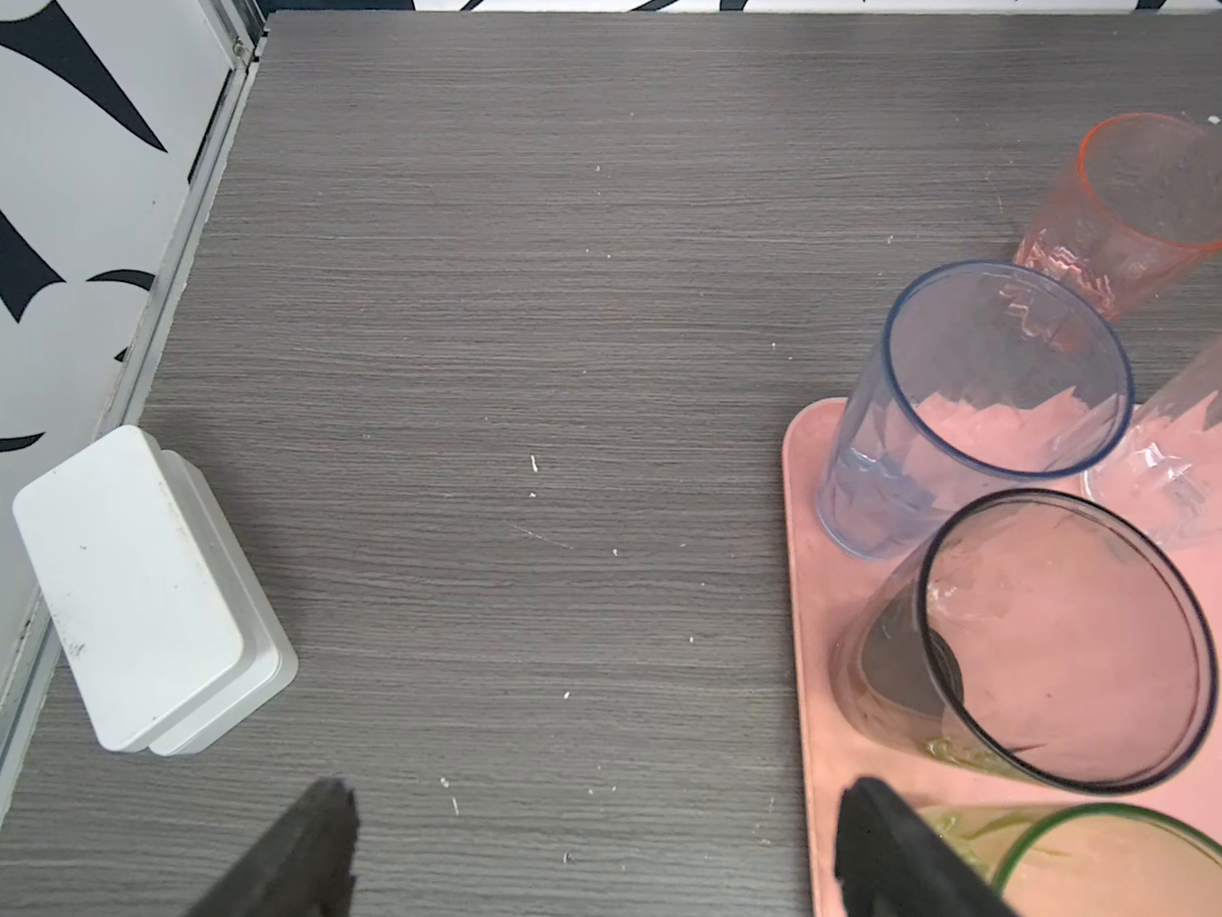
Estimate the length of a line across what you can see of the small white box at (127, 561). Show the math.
Actual size: about 14.9 cm
Opposite edges: (74, 455), (217, 737)
Size in pixels = sqrt((217 - 74)^2 + (737 - 455)^2) = 316 px
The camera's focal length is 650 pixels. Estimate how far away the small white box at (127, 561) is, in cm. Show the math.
Distance = focal length * actual size / size in pixels = 650 * 14.9 / 316 = 30.6 cm
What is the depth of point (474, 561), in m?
0.353
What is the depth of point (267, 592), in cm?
35.1
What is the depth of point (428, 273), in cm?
42.9
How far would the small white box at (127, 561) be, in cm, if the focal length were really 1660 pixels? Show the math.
Distance = focal length * actual size / size in pixels = 1660 * 14.9 / 316 = 78.3 cm
